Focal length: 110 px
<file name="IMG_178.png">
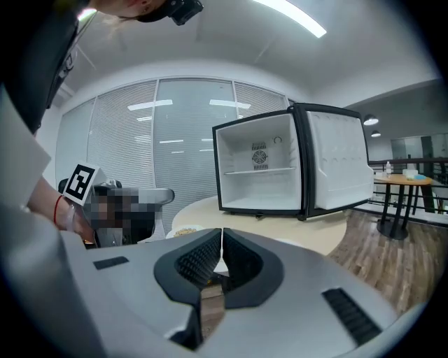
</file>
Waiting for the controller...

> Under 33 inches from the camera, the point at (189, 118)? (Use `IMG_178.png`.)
No
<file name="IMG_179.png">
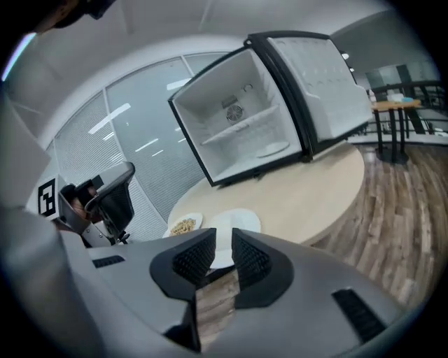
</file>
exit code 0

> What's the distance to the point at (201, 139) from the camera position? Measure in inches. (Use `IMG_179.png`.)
19.2 inches
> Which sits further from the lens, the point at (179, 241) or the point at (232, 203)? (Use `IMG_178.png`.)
The point at (232, 203)
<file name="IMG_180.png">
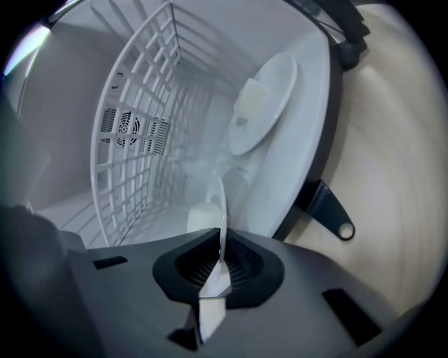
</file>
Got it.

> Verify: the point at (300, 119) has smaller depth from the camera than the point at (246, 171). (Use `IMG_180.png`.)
Yes
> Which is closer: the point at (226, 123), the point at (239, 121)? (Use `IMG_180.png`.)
The point at (239, 121)
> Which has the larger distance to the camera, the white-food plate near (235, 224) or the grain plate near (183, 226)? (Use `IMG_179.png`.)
The grain plate
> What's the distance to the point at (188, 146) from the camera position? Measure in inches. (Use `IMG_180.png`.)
9.5 inches
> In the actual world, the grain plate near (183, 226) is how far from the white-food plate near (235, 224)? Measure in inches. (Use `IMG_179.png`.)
6.8 inches
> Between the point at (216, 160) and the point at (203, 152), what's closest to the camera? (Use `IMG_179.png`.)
The point at (203, 152)
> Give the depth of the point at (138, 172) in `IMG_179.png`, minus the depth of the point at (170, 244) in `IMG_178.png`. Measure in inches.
34.3 inches
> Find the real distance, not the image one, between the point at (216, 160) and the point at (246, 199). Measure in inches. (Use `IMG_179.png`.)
11.6 inches
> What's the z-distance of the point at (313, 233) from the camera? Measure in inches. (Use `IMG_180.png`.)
3.2 inches
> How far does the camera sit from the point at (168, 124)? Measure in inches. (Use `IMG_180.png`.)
8.4 inches
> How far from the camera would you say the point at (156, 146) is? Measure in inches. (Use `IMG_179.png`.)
39.0 inches
